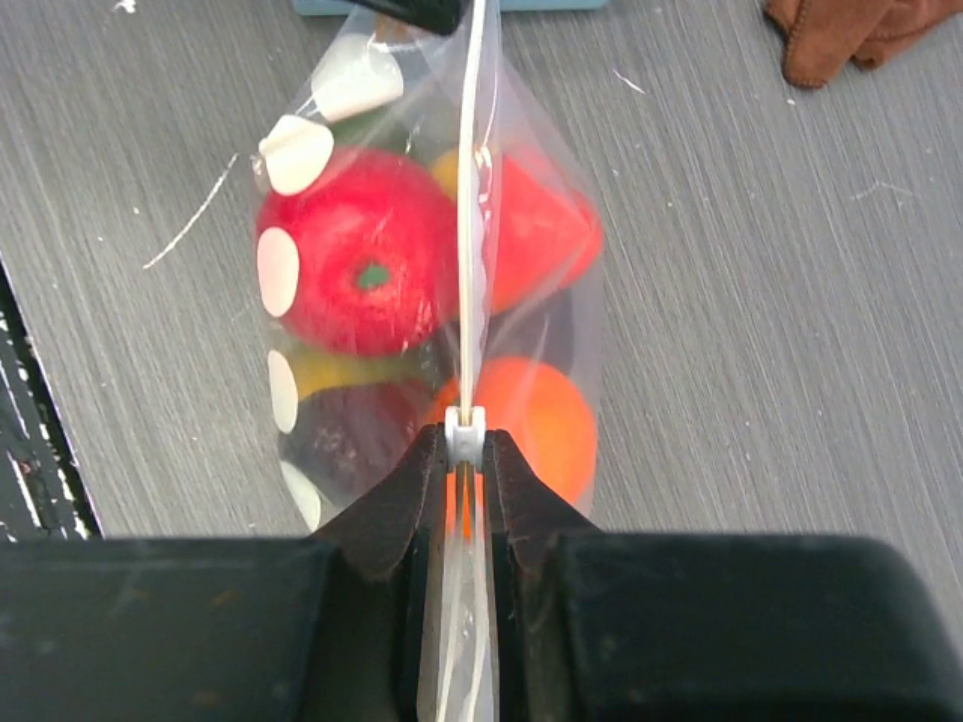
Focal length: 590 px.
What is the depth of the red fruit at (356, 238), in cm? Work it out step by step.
Actual span ~ 6.7 cm
Endpoints: (356, 148), (356, 352)
Span in pixels = 352 - 148 = 204 px
Distance = focal length * actual span / span in pixels = 590 * 6.7 / 204 = 19.4 cm
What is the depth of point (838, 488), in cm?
40.2
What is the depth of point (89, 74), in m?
0.309
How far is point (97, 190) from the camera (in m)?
0.307
